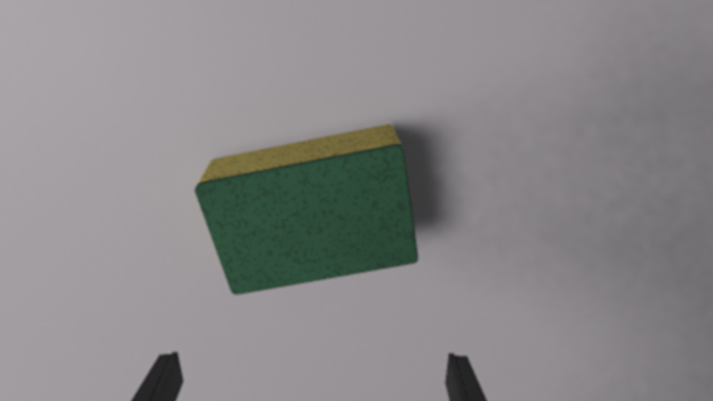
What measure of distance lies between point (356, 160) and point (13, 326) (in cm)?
25.6

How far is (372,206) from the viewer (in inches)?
9.35

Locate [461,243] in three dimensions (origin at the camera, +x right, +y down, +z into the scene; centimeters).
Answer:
(6.4, 2.6, 29.6)

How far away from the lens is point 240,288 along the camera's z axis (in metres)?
0.253

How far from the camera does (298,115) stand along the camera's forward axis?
10.03 inches

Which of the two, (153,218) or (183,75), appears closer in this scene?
(183,75)

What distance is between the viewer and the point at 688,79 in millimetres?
261

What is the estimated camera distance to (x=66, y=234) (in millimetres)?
275

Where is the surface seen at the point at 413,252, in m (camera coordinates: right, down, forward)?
(0.029, 0.027, 0.251)

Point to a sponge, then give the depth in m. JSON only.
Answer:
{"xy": [310, 210], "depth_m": 0.236}

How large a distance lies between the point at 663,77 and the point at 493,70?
9.0cm

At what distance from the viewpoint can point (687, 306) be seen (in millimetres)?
329

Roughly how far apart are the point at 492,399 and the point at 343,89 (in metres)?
0.253

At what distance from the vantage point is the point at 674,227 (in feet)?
0.987

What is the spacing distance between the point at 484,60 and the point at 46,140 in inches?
9.22

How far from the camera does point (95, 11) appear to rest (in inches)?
8.90
